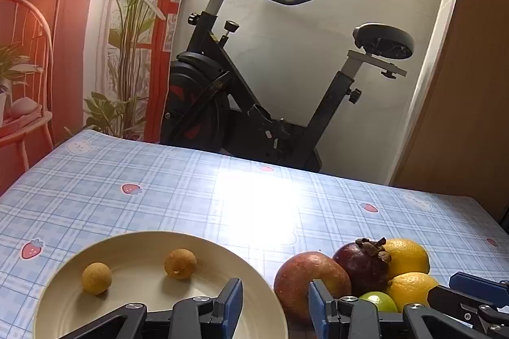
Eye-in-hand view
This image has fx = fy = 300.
the small brown fruit near (179, 261) breadth = 2.9 cm
more distant: the exercise bike or the small brown fruit near (179, 261) = The exercise bike
depth reading for the red apple near (306, 267) = 23.7 cm
camera range to the plate near (136, 256) = 25.9 cm
measured distance the red apple near (306, 267) to the plate near (136, 256) = 15.4 cm
